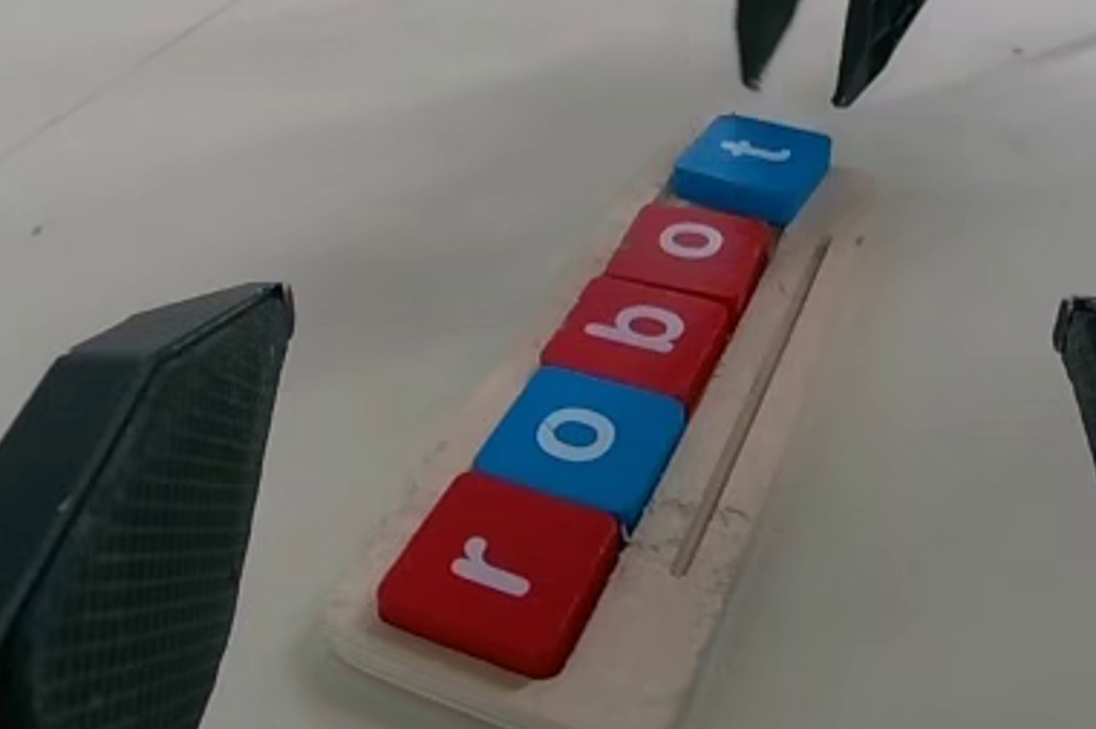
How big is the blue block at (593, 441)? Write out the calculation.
Actual span ≈ 3.0 cm
Opposite edges: (510, 409), (664, 468)
Span in the image = √((664 − 510)² + (468 − 409)²) = 165 px
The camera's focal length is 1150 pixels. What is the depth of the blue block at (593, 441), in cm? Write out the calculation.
Distance = focal length × actual span ÷ span in the image = 1150 × 3.0 ÷ 165 = 20.9 cm
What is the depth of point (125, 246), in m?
0.293
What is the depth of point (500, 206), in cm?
30.1
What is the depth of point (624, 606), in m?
0.185
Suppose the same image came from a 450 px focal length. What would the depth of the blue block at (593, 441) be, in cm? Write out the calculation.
Distance = focal length × actual span ÷ span in the image = 450 × 3.0 ÷ 165 = 8.2 cm
